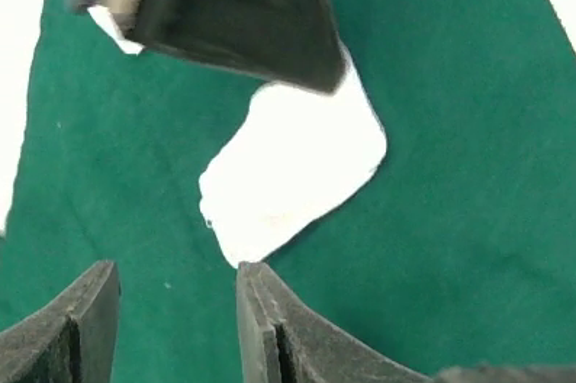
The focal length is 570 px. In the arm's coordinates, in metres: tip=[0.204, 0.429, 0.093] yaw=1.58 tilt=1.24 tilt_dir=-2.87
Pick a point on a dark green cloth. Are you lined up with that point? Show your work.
Dark green cloth: at (501, 241)
Spot straight below the gripper: (301, 295)
Gap right in the image: about 0.067 m
Gap up in the image: about 0.011 m
Image right, in the arm's axes = (cos(yaw), sin(yaw)) = (cos(1.58), sin(1.58)) = (-0.009, 1.000)
Image up, in the arm's axes = (-sin(yaw), cos(yaw)) = (-1.000, -0.009)
Move = gap right * image right + gap up * image up = 0.067 * (-0.009, 1.000) + 0.011 * (-1.000, -0.009) = (-0.012, 0.067) m
Goal = tip + move = (0.204, 0.429) + (-0.012, 0.067) = (0.192, 0.496) m
Length of the move = sqrt((-0.012)^2 + 0.067^2) = 0.068 m
Lined up (within 0.02 m)? 0.068 >= 0.02, so no
